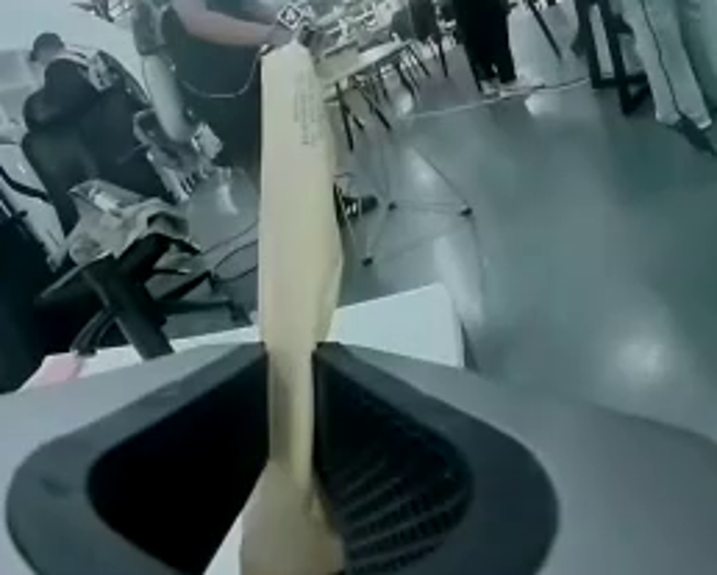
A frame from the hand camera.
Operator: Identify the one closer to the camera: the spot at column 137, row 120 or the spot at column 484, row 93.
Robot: Pretty sure it's the spot at column 137, row 120.
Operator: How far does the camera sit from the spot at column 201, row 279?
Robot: Its depth is about 5.8 ft.
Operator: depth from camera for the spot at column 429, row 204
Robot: I'd estimate 5.9 ft.
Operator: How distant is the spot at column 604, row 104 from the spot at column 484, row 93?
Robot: They're about 3.6 ft apart.
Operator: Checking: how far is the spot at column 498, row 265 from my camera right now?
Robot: I'd estimate 4.3 ft.
